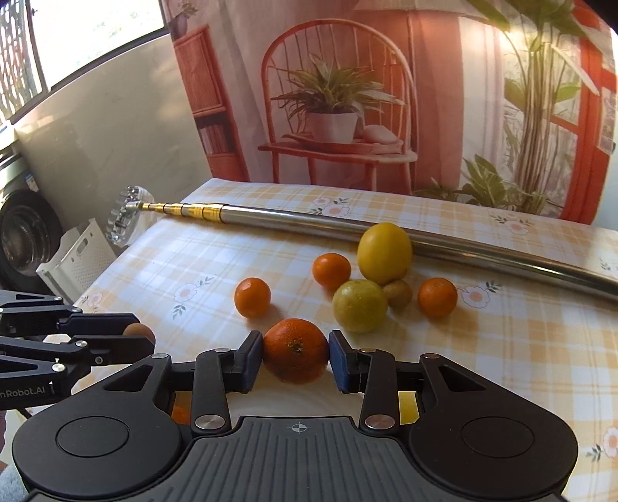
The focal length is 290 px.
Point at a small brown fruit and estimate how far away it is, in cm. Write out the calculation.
Pixel: (398, 294)
Endpoints: (394, 281), (404, 308)
Apparent span = sqrt((404 - 394)^2 + (308 - 281)^2) = 29 px
Actual span: about 2.6 cm
Distance = focal length * actual span / apparent span = 290 * 2.6 / 29 = 26.0 cm
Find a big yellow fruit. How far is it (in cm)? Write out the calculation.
Pixel: (384, 253)
Endpoints: (359, 242), (410, 265)
Apparent span = sqrt((410 - 359)^2 + (265 - 242)^2) = 56 px
Actual span: about 5.4 cm
Distance = focal length * actual span / apparent span = 290 * 5.4 / 56 = 28.0 cm
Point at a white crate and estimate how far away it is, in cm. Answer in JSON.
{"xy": [80, 255], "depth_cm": 92.1}
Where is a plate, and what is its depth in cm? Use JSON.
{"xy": [293, 400], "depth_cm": 20.4}
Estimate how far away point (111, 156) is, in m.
1.044
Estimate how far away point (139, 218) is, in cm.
57.5
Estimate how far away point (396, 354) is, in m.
0.225
